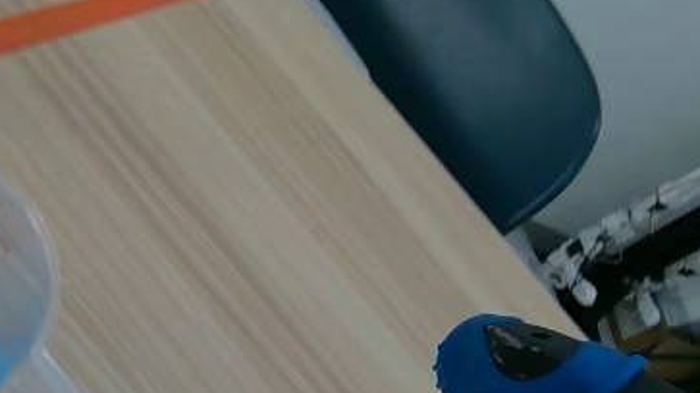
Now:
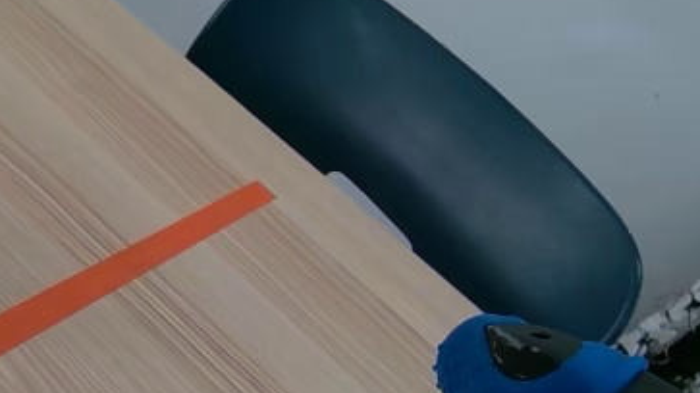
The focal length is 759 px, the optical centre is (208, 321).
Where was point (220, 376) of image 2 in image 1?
[123, 159]
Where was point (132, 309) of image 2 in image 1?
[33, 72]
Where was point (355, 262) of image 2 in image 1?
[298, 71]
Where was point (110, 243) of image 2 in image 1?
out of view
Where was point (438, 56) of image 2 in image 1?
out of view
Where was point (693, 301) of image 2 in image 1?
[657, 203]
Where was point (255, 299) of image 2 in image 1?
[177, 87]
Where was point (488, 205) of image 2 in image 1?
[455, 36]
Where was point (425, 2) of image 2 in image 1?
out of view
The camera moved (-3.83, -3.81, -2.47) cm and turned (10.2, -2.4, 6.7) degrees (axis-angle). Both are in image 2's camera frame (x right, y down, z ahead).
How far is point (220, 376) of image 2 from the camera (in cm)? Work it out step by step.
Same point in image 1: (123, 159)
Lens distortion: small
With the camera's turn undone = (123, 159) rotated by (-10.2, 2.4, -6.7) degrees = (146, 305)
Shift in x = 146 - 220 = -74 px
Pixels from centre = 146 - 208 = -62 px
Depth = (focal length * move right - pixels from centre * move ahead) / shift = (759 * (-3.83) - (-62) * (-2.47)) / (-74) = (-2906.97 - 153.14) / (-74) = -3060.11 / (-74) = 41.4 cm
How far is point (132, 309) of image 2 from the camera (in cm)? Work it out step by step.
Same point in image 1: (33, 72)
Lens distortion: small
With the camera's turn undone = (33, 72) rotated by (-10.2, 2.4, -6.7) degrees = (53, 235)
Shift in x = 53 - 132 = -79 px
Pixels from centre = 53 - 208 = -155 px
Depth = (focal length * move right - pixels from centre * move ahead) / shift = (759 * (-3.83) - (-155) * (-2.47)) / (-79) = (-2906.97 - 382.85) / (-79) = -3289.82 / (-79) = 41.6 cm
